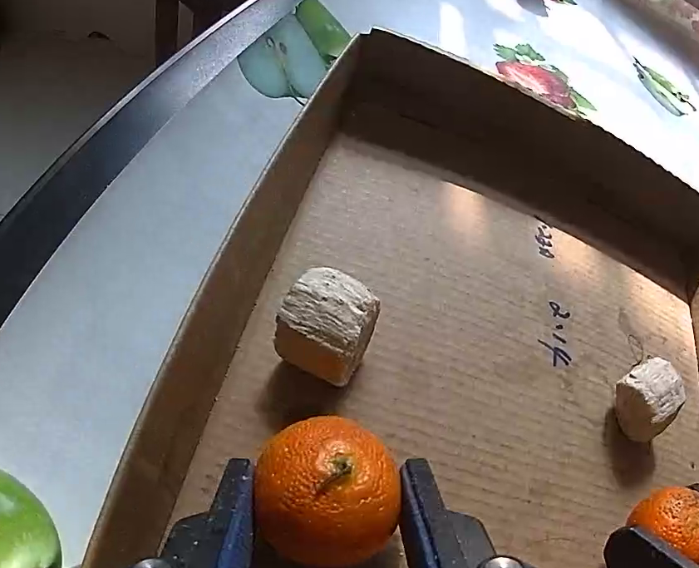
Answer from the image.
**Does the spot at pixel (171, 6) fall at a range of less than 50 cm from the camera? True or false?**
False.

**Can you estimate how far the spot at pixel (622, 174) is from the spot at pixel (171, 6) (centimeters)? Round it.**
Best guess: 109 cm.

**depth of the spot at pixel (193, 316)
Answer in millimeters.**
Roughly 111 mm.

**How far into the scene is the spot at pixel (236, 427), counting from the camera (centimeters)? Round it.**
13 cm.

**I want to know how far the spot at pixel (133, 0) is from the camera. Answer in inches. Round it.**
The spot at pixel (133, 0) sits about 51 in away.

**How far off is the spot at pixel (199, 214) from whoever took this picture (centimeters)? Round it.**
The depth is 16 cm.

